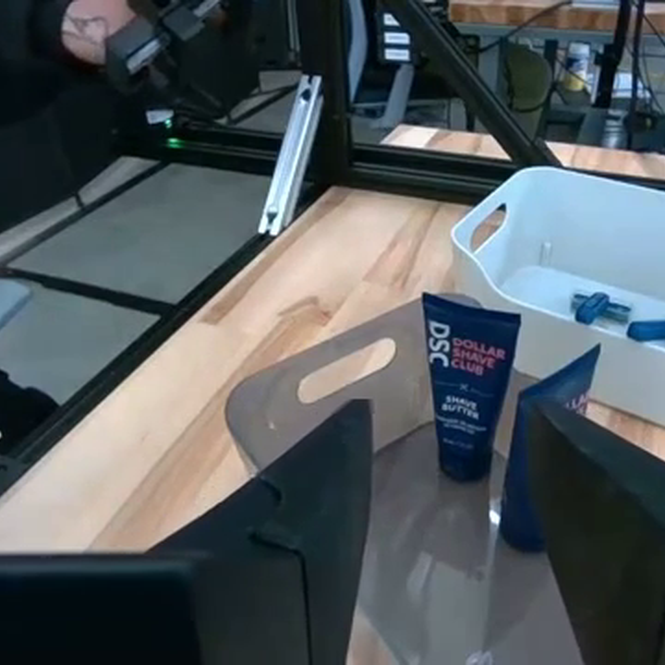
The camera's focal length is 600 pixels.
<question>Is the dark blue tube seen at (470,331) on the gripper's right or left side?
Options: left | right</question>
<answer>right</answer>
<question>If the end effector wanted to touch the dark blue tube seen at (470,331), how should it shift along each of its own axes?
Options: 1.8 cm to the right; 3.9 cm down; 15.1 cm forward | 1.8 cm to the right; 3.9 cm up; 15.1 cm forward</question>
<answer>1.8 cm to the right; 3.9 cm down; 15.1 cm forward</answer>
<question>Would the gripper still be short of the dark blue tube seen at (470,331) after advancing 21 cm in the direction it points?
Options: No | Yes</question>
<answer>No</answer>
